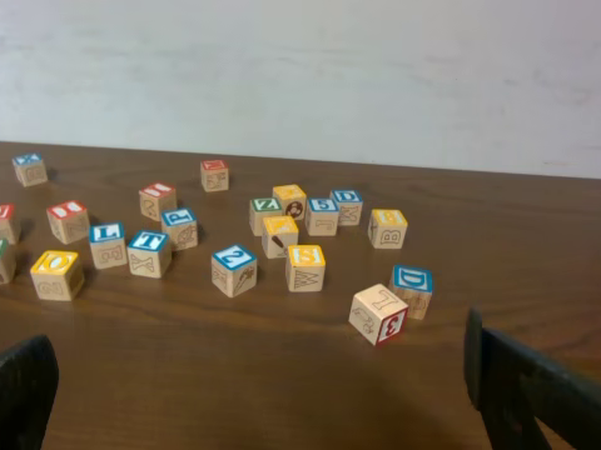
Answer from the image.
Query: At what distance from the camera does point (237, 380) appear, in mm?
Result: It's about 279mm away.
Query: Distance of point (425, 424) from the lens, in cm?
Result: Somewhere near 26.9cm.
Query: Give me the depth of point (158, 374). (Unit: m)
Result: Estimated at 0.276m.
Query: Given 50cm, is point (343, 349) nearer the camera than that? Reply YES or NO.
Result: YES
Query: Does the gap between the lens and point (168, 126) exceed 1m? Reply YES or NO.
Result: NO
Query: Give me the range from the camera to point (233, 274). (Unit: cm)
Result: 33.5cm, roughly.
